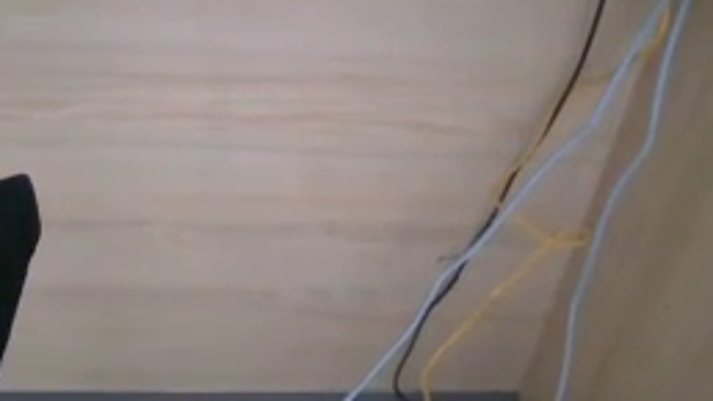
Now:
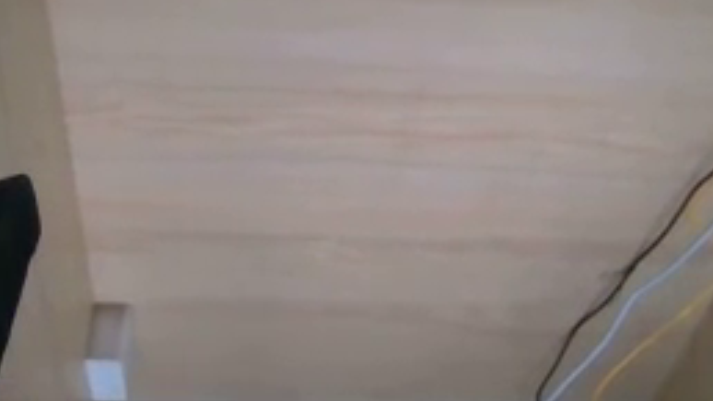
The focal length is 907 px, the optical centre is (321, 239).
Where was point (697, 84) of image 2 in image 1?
[496, 63]
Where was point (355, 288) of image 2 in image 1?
[193, 273]
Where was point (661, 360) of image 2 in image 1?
[515, 345]
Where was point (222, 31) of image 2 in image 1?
[10, 13]
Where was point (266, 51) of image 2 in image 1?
[58, 32]
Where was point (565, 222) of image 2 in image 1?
[390, 205]
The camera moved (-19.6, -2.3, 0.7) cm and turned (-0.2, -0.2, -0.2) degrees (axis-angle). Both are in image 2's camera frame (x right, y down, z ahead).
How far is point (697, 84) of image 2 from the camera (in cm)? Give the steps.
Match in image 1: (496, 63)
Lens distortion: small
With the camera's turn undone = (496, 63) rotated by (0.2, 0.2, 0.2) degrees = (500, 60)
Parallax in x = 500 - 697 = -197 px
Pixels from centre = 500 - 321 = 179 px
Depth = (focal length · move right - pixels from centre · move ahead) / parallax = (907 · (-19.6) - 179 · 0.7) / (-197) = (-17777.2 - 125.3) / (-197) = -17902.5 / (-197) = 90.9 cm
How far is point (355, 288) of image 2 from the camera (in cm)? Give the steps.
Match in image 1: (193, 273)
Lens distortion: small
With the camera's turn undone = (193, 273) rotated by (0.2, 0.2, 0.2) degrees = (196, 269)
Parallax in x = 196 - 355 = -159 px
Pixels from centre = 196 - 321 = -125 px
Depth = (focal length · move right - pixels from centre · move ahead) / parallax = (907 · (-19.6) - (-125) · 0.7) / (-159) = (-17777.2 - (-87.5)) / (-159) = -17689.7 / (-159) = 111.3 cm
